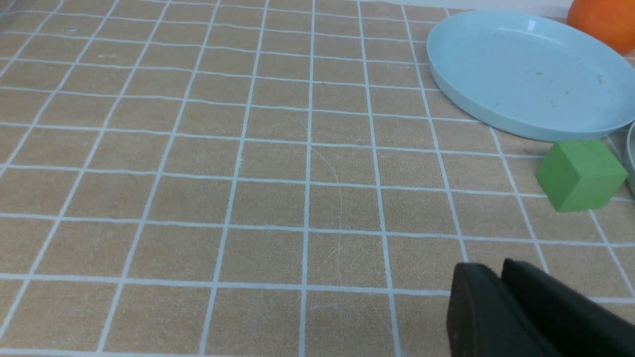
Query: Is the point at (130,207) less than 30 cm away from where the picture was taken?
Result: yes
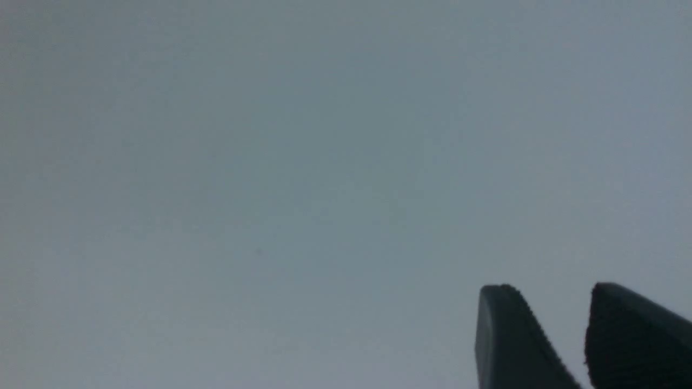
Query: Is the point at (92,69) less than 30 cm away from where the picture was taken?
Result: no
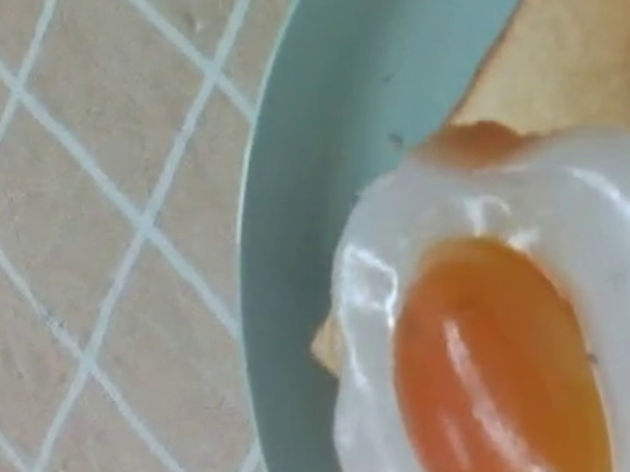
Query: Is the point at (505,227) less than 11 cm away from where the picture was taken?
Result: no
